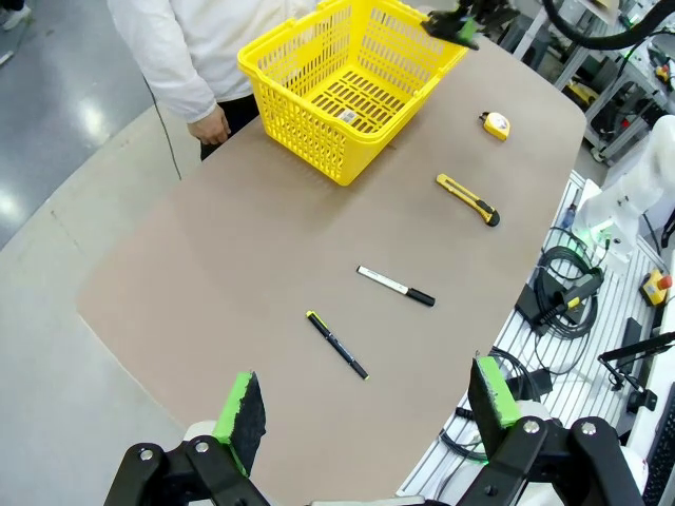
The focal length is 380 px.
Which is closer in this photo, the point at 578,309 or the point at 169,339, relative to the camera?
the point at 169,339

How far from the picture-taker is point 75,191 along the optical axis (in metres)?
1.53

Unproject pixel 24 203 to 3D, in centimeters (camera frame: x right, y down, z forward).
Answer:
(-156.9, -26.5, 145.9)

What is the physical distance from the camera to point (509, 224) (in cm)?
69.0

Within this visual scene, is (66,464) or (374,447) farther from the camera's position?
(66,464)

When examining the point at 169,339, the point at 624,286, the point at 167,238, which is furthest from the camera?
the point at 624,286

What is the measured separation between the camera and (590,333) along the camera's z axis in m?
0.79

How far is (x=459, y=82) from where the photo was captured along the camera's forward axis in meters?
0.82

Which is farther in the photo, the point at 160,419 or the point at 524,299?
the point at 160,419

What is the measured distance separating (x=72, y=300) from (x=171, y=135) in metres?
0.92

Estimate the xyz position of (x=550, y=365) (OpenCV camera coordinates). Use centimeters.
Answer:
(48.6, 24.7, 74.9)

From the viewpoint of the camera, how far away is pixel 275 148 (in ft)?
2.21

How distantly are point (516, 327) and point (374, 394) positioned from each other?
414 millimetres

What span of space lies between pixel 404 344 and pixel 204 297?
317 millimetres

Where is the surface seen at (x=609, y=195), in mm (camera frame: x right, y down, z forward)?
(716, -160, 813)

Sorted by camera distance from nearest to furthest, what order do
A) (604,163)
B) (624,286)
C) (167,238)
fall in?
(167,238), (624,286), (604,163)

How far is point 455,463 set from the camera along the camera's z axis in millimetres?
636

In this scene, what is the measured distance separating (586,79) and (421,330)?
2.65 m

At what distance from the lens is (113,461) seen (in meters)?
1.15

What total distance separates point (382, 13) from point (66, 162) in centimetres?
174.5

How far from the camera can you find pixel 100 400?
123.0 cm

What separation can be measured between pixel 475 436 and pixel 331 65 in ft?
2.64

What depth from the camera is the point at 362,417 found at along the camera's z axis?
52.8 centimetres
